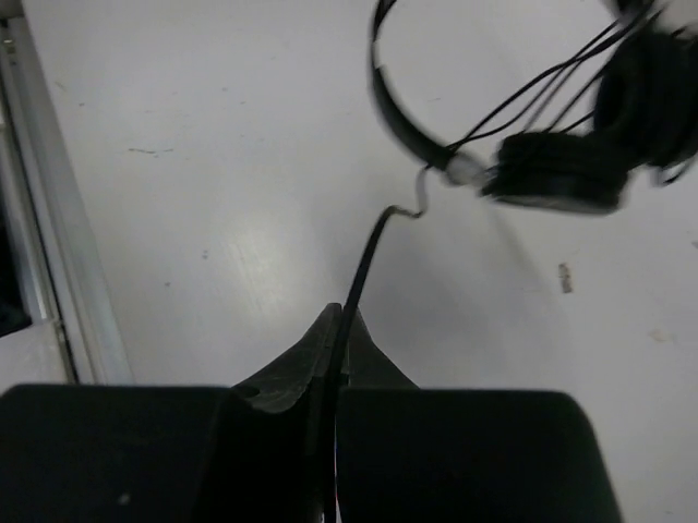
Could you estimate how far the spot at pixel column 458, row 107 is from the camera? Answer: 0.480 meters
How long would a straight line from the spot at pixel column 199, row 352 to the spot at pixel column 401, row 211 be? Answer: 0.221 meters
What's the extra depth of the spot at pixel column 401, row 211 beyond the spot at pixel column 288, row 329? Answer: 0.056 meters
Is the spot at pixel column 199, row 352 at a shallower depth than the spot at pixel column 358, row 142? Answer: yes
